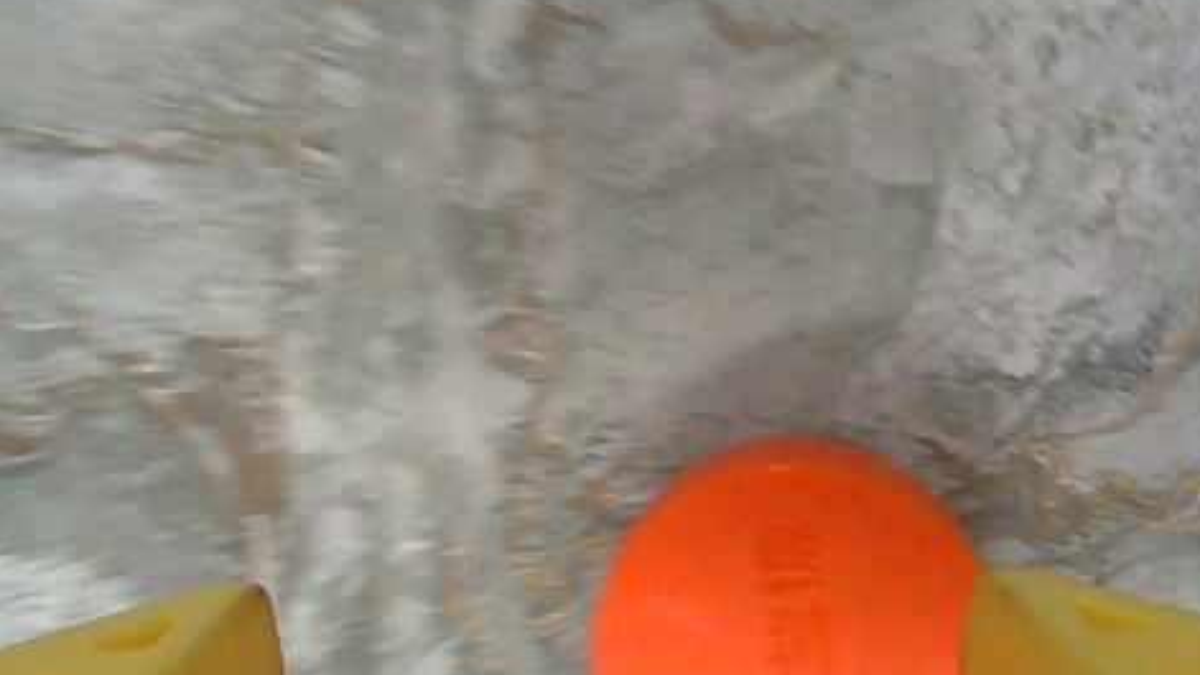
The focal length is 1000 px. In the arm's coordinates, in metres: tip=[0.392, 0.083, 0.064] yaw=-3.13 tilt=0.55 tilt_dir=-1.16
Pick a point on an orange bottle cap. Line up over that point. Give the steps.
Orange bottle cap: at (791, 645)
Where the gripper would land: (676, 551)
Gap right in the image ≈ 0.013 m
Gap up in the image ≈ -0.011 m
Image right, in the arm's axes = (cos(yaw), sin(yaw)) = (cos(-3.13), sin(-3.13)) = (-1.000, -0.012)
Image up, in the arm's axes = (-sin(yaw), cos(yaw)) = (0.012, -1.000)
Move = gap right × image right + gap up × image up = 0.013 × (-1.000, -0.012) + (-0.011) × (0.012, -1.000) = (-0.013, 0.011) m
Target = tip + move = (0.392, 0.083) + (-0.013, 0.011) = (0.379, 0.094) m
Distance to move = √((-0.013)² + 0.011²) = 0.017 m
Lined up before the move (within 0.02 m)? 0.017 < 0.02, so yes
